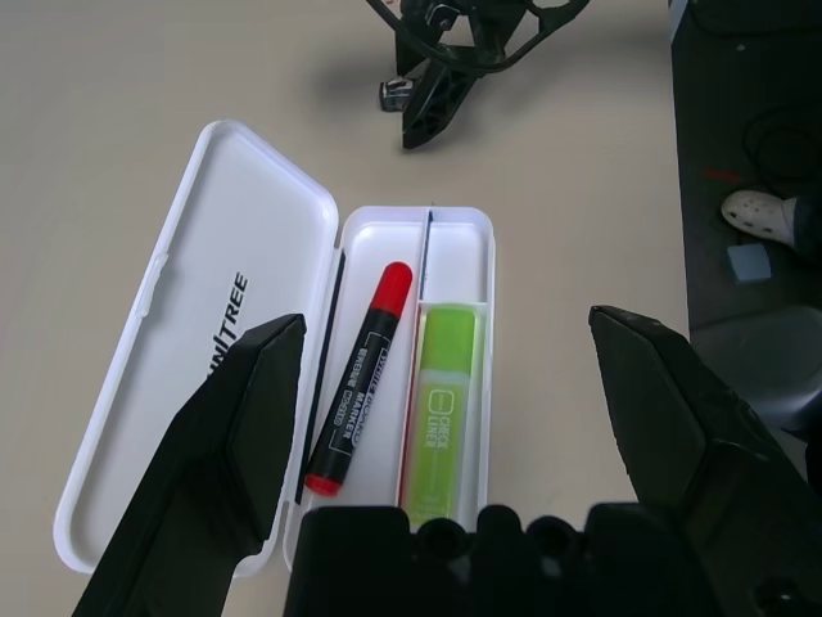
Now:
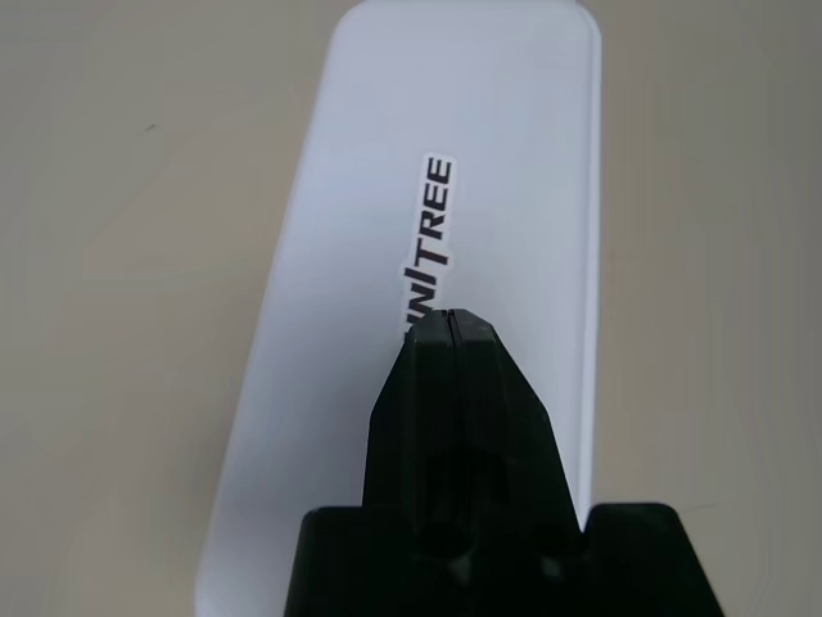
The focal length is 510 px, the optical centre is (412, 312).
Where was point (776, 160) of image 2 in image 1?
[607, 273]
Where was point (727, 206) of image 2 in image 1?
[578, 305]
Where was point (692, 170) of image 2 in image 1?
[556, 284]
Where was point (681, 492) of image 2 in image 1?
[552, 480]
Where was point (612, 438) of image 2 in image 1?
[510, 452]
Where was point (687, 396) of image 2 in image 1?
[555, 423]
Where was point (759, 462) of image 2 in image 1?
[597, 458]
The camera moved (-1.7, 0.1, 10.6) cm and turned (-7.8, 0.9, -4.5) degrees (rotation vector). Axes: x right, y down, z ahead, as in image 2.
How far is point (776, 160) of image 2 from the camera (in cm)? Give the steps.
Same point in image 1: (607, 273)
Lens distortion: small
Corrected for the turn = (607, 273) rotated by (7.8, -0.9, 4.5) degrees = (606, 218)
Shift in x = 606 - 776 = -170 px
Pixels from centre = 606 - 412 = 194 px
Depth = (focal length × move right - pixels from centre × move ahead) / shift = (510 × (-1.7) - 194 × 10.6) / (-170) = (-867 - 2056.4) / (-170) = -2923.4 / (-170) = 17.2 cm
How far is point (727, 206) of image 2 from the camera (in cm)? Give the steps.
Same point in image 1: (578, 305)
Lens distortion: small
Corrected for the turn = (578, 305) rotated by (7.8, -0.9, 4.5) degrees = (573, 248)
Shift in x = 573 - 727 = -154 px
Pixels from centre = 573 - 412 = 161 px
Depth = (focal length × move right - pixels from centre × move ahead) / shift = (510 × (-1.7) - 161 × 10.6) / (-154) = (-867 - 1706.6) / (-154) = -2573.6 / (-154) = 16.7 cm
